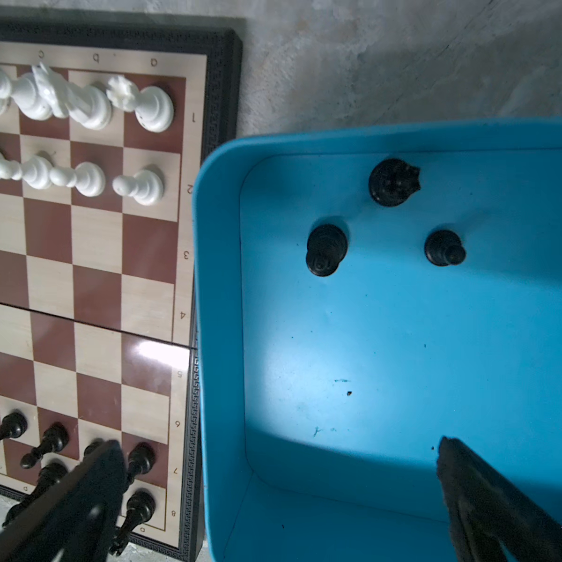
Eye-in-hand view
(1) Would the NumPy slice img[:, :img.shape[1] // 2] include the black pawn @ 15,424?
Solution: yes
(2) If a conveyor moved the black pawn sideways until it reached the gripper, would it carry the black pawn right or left in the camera image?
Solution: right
(3) Swinging the camera left or right would put the blue tray @ 539,352 farther from the centre of view. Which is it?
Solution: left
